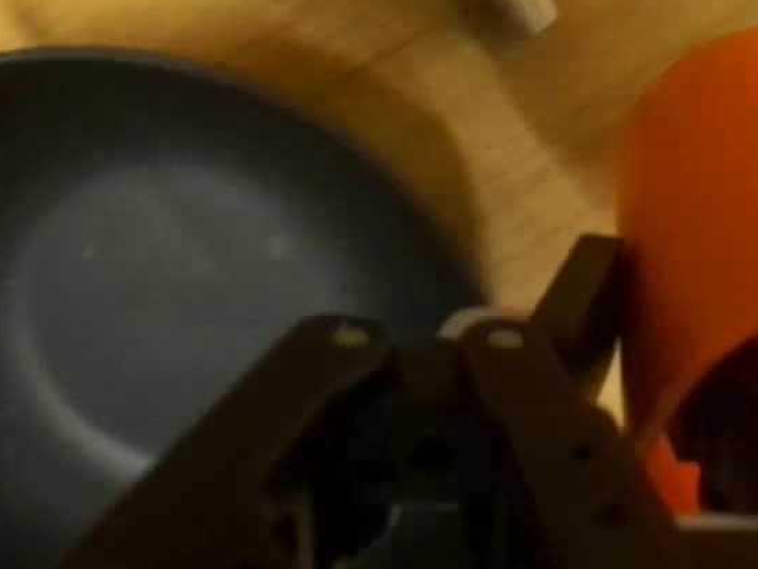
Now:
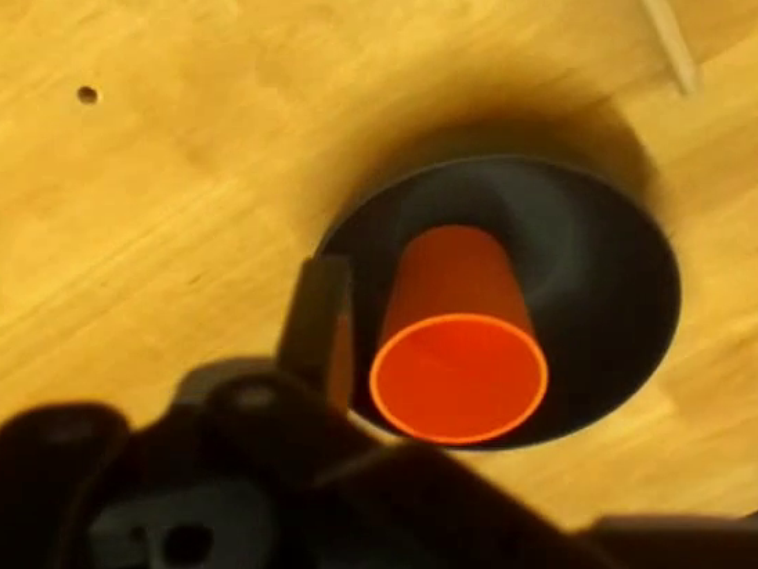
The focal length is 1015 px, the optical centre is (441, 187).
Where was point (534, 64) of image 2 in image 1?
out of view
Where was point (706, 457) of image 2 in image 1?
out of view
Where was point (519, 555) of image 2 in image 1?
on the gripper
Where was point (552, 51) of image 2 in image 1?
out of view
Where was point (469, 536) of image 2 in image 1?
on the gripper
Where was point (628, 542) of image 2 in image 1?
on the gripper
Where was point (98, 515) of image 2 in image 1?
on the gripper
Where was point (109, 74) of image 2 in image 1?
out of view
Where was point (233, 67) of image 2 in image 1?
out of view
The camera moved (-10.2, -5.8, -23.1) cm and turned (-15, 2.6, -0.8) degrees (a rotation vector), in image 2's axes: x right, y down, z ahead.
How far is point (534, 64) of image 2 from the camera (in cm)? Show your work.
Same point in image 1: out of view, so can't triangulate
Estimated depth ≈ 46.1 cm
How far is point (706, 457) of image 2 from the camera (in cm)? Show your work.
Same point in image 1: out of view, so can't triangulate
Estimated depth ≈ 60.9 cm
